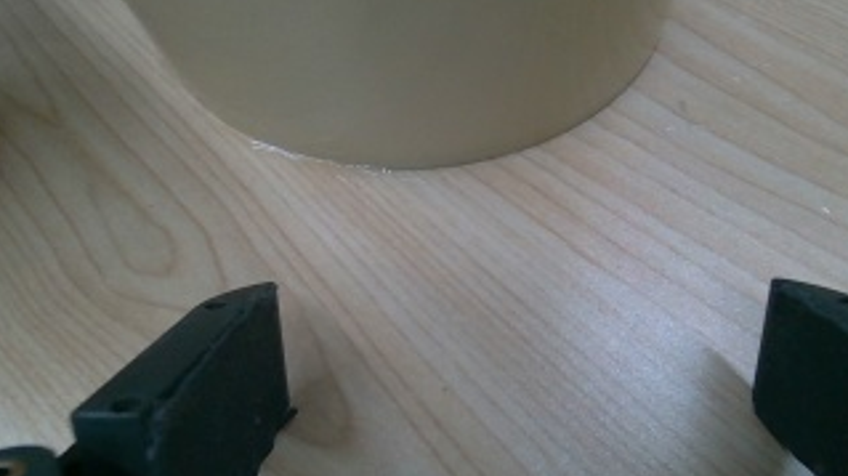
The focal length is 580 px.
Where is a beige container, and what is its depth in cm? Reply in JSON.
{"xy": [405, 59], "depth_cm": 9.8}
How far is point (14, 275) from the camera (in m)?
0.113
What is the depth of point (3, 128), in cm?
13.1
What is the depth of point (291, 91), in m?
0.108
